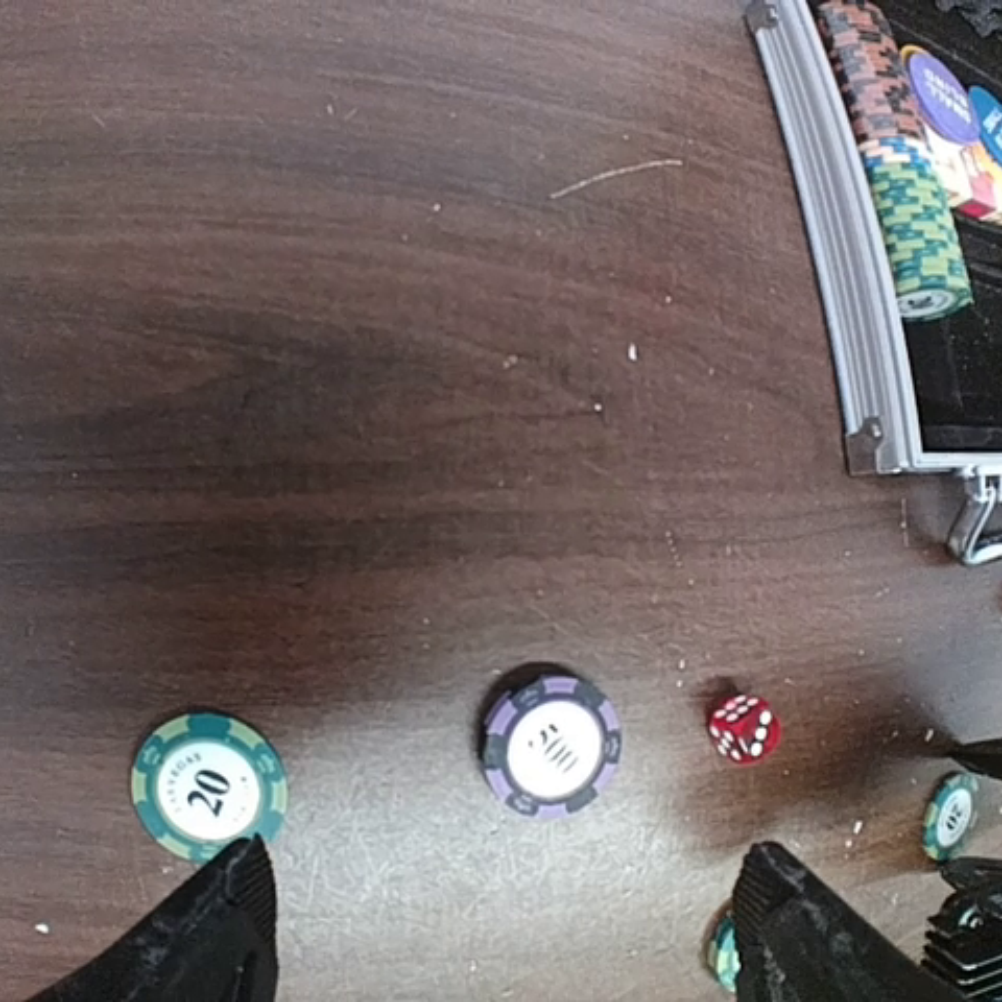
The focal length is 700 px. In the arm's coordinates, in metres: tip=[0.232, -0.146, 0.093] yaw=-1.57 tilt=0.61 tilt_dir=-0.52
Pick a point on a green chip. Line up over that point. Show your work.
Green chip: pixel (209, 777)
Spot straight below the gripper: (396, 756)
Gap right in the image ≈ -0.048 m
Gap up in the image ≈ -0.005 m
Image right, in the arm's axes = (cos(yaw), sin(yaw)) = (cos(-1.57), sin(-1.57)) = (0.001, -1.000)
Image up, in the arm's axes = (-sin(yaw), cos(yaw)) = (1.000, 0.001)
Move = gap right * image right + gap up * image up = -0.048 * (0.001, -1.000) + (-0.005) * (1.000, 0.001) = (-0.005, 0.048) m
New position = tip + move = (0.232, -0.146) + (-0.005, 0.048) = (0.227, -0.098) m
Distance to move = sqrt((-0.005)^2 + 0.048^2) = 0.048 m
Lined up before moving (within 0.02 m)? 0.048 >= 0.02, so no
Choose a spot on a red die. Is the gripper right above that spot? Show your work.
Red die: pixel (746, 731)
Spot straight below the gripper: (396, 756)
Gap right in the image ≈ 0.100 m
Gap up in the image ≈ 0.001 m
Image right, in the arm's axes = (cos(yaw), sin(yaw)) = (cos(-1.57), sin(-1.57)) = (0.001, -1.000)
Image up, in the arm's axes = (-sin(yaw), cos(yaw)) = (1.000, 0.001)
Move = gap right * image right + gap up * image up = 0.100 * (0.001, -1.000) + 0.001 * (1.000, 0.001) = (0.001, -0.100) m
New position = tip + move = (0.232, -0.146) + (0.001, -0.100) = (0.233, -0.246) m
Distance to move = sqrt(0.001^2 + (-0.100)^2) = 0.100 m
Lined up (within 0.02 m)? 0.100 >= 0.02, so no
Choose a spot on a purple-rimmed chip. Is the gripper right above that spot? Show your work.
Purple-rimmed chip: pixel (552, 731)
Spot straight below the gripper: (396, 756)
Gap right in the image ≈ 0.041 m
Gap up in the image ≈ 0.006 m
Image right, in the arm's axes = (cos(yaw), sin(yaw)) = (cos(-1.57), sin(-1.57)) = (0.001, -1.000)
Image up, in the arm's axes = (-sin(yaw), cos(yaw)) = (1.000, 0.001)
Move = gap right * image right + gap up * image up = 0.041 * (0.001, -1.000) + 0.006 * (1.000, 0.001) = (0.006, -0.041) m
New position = tip + move = (0.232, -0.146) + (0.006, -0.041) = (0.238, -0.187) m
Distance to move = sqrt(0.006^2 + (-0.041)^2) = 0.041 m
Lined up (within 0.02 m)? 0.041 >= 0.02, so no
